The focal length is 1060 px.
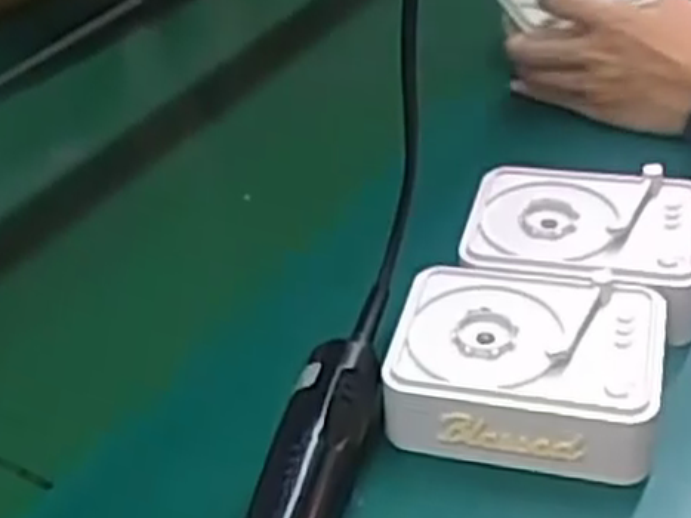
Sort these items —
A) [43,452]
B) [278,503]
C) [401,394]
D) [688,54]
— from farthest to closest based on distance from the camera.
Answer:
[688,54] > [43,452] > [401,394] > [278,503]

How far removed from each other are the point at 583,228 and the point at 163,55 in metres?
0.644

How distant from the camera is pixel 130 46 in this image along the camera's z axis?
1.079 metres

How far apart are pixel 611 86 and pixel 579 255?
0.210m

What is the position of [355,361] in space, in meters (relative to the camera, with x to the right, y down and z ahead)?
(0.005, 0.049, 0.506)

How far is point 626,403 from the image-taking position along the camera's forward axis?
18.74 inches

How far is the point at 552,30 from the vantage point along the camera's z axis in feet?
2.463

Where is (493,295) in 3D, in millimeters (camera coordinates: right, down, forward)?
(75, 18, 542)

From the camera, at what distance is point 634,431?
47.7 centimetres

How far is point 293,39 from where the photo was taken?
0.948m

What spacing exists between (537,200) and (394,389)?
16.2 centimetres

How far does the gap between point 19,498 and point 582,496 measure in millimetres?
278

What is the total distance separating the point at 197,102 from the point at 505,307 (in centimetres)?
48.4

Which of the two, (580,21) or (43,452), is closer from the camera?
(43,452)

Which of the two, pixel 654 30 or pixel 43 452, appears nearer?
pixel 43 452

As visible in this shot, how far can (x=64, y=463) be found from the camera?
1.814 ft

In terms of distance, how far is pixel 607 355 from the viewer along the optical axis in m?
0.499

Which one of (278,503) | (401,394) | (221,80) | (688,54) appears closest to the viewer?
(278,503)

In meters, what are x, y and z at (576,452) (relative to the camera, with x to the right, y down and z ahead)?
(0.105, 0.088, 0.487)

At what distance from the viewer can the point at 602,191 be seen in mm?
606

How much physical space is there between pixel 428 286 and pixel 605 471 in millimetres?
127

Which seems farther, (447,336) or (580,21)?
(580,21)

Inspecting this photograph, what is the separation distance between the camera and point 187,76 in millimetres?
1129
